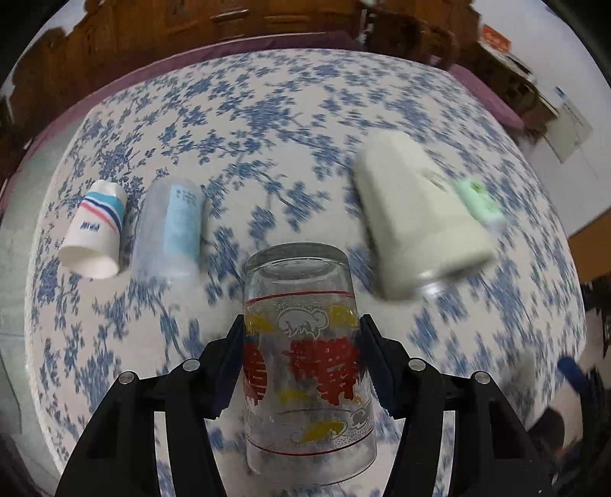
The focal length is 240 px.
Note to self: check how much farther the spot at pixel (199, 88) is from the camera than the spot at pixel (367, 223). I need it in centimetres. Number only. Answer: 7.9
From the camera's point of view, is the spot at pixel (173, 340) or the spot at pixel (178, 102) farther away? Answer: spot at pixel (178, 102)
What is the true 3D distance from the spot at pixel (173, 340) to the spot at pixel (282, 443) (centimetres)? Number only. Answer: 14.1
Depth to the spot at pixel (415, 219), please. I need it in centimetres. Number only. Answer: 13.7
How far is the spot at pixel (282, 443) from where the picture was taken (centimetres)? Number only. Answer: 7.1
